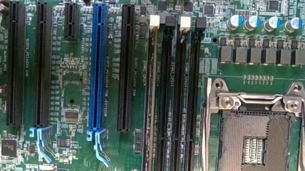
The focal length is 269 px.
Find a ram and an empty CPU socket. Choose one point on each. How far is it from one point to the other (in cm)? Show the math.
Ram: at (150, 99), depth ≈ 19.4 cm
Empty CPU socket: at (257, 146), depth ≈ 19.3 cm
Difference in the image plane ≈ 8.5 cm
Depth difference = 19.4 − 19.3 = 0.1 cm
Straight-line distance = √(difference in the image plane² + depth difference²) = √(8.5² + 0.1²) = 8.5 cm
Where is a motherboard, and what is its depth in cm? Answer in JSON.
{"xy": [73, 90], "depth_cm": 19.9}
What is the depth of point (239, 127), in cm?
19.3
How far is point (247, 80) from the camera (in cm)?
19.3
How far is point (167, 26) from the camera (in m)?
0.175
